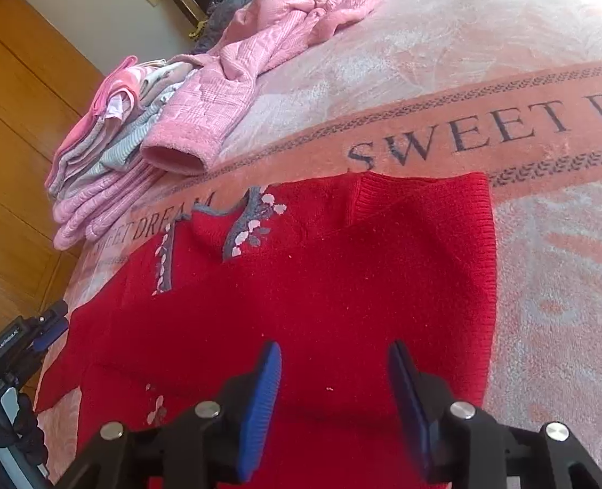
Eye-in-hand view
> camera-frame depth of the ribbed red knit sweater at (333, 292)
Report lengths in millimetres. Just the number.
190
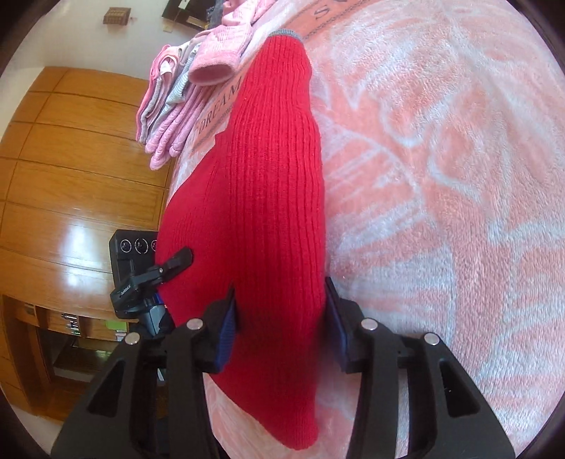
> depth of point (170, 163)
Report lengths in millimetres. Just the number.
1707
